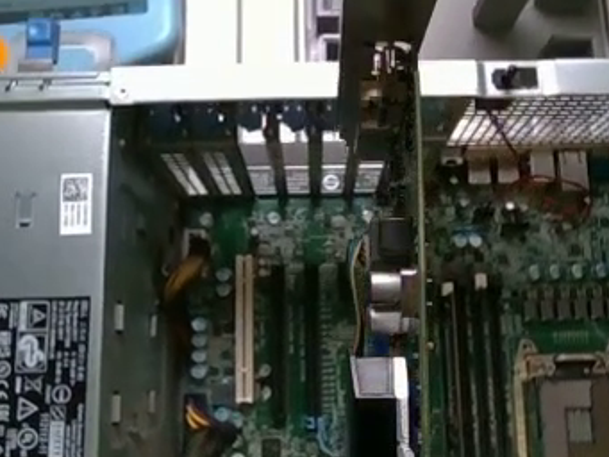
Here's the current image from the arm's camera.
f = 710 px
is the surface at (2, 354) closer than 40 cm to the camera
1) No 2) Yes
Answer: 2
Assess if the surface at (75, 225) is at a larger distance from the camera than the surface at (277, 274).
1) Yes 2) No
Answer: 2
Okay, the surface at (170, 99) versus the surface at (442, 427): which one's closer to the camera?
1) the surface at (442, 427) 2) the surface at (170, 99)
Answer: 2
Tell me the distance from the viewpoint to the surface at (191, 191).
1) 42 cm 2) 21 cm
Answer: 1
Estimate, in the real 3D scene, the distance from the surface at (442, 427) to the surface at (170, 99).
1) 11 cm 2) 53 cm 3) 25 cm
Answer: 3
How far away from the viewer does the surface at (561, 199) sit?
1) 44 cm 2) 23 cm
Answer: 1
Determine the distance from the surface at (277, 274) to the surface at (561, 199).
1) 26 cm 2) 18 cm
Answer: 2
